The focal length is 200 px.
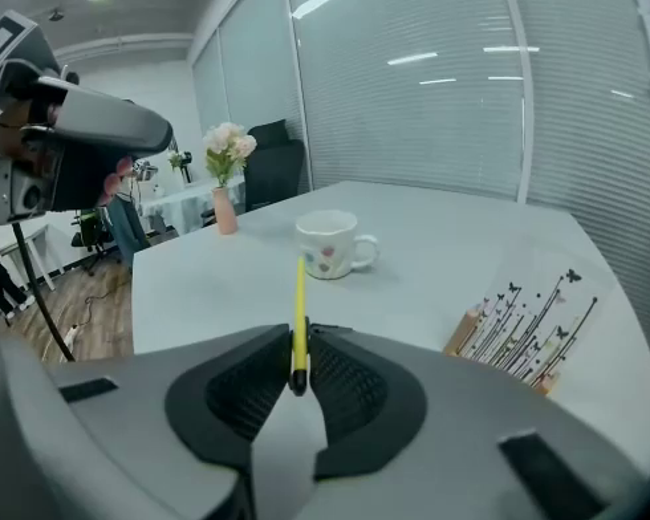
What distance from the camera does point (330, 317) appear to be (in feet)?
0.88

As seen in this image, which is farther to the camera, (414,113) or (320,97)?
(320,97)

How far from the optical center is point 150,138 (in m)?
0.09

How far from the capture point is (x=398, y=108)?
0.69 m

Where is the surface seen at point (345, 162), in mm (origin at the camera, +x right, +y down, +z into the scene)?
(122, -523, 1006)

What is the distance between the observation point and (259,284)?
334 millimetres

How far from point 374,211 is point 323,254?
35.5 centimetres

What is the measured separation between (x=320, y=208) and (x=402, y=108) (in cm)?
58.1

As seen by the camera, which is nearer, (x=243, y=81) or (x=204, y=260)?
(x=204, y=260)

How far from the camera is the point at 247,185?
1342 mm

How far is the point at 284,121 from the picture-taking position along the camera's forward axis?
1086 millimetres

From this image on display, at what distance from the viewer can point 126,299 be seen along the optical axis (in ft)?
4.41

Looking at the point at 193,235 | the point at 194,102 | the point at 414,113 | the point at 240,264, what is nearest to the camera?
the point at 240,264

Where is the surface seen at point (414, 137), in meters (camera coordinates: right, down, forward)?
(0.393, -0.498, 0.721)

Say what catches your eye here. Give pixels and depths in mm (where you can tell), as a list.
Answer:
- cup [330, 243]: 291 mm
- knife [300, 312]

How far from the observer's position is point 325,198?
2.484ft

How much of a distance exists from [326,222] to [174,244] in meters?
0.46

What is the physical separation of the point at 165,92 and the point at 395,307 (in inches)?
145.84
